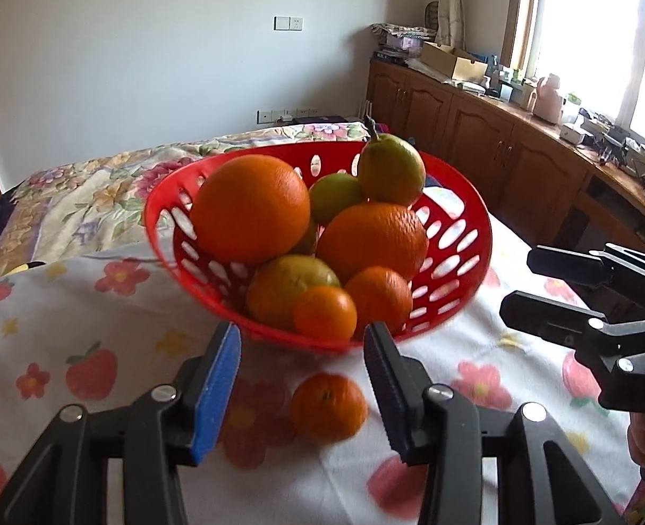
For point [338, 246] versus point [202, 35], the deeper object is point [202, 35].
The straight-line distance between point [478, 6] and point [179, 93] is 1.85 m.
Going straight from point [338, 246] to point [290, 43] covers 1.87 m.
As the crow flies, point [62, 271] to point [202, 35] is 1.70 m.
